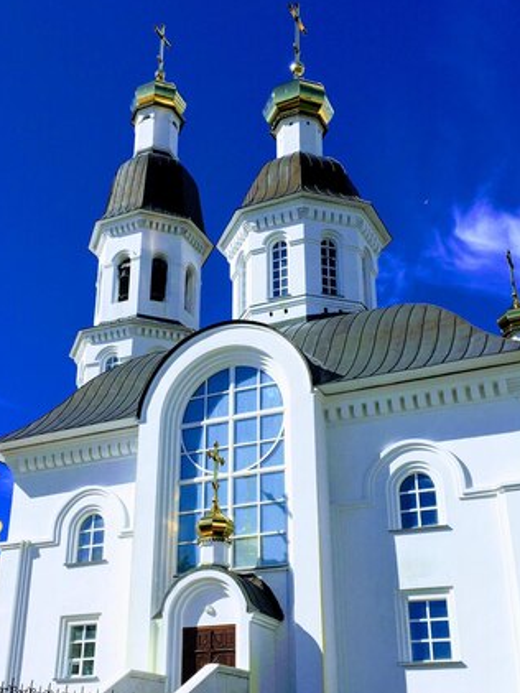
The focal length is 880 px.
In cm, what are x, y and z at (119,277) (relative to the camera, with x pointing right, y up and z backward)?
(-414, 203, -2591)

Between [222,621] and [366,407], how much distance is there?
4.77m

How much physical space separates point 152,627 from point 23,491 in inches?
202

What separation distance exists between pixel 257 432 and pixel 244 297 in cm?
683

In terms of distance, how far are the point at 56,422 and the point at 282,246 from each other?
7576 mm

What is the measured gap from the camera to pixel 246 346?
1819 centimetres

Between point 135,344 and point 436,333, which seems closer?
point 436,333

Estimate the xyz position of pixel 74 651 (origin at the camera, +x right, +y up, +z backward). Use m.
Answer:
(-3.70, -6.08, -17.45)

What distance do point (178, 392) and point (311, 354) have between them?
114 inches

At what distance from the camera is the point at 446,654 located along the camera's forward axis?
14661 mm

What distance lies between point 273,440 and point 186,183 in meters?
12.5

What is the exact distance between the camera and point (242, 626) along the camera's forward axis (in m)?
14.5

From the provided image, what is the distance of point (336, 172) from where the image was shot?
961 inches

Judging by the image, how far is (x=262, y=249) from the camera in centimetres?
2316

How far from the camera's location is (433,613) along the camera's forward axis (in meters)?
15.0

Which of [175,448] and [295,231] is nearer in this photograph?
[175,448]

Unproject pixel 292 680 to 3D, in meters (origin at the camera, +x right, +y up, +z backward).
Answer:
(0.55, -5.69, -14.95)

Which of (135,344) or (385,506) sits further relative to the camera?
(135,344)

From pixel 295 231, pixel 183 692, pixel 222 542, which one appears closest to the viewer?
pixel 183 692

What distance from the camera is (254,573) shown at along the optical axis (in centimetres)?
1617

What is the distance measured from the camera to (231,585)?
15002mm

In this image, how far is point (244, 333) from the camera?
18304 mm

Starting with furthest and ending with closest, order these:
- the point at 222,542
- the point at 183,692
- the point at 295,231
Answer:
the point at 295,231 → the point at 222,542 → the point at 183,692
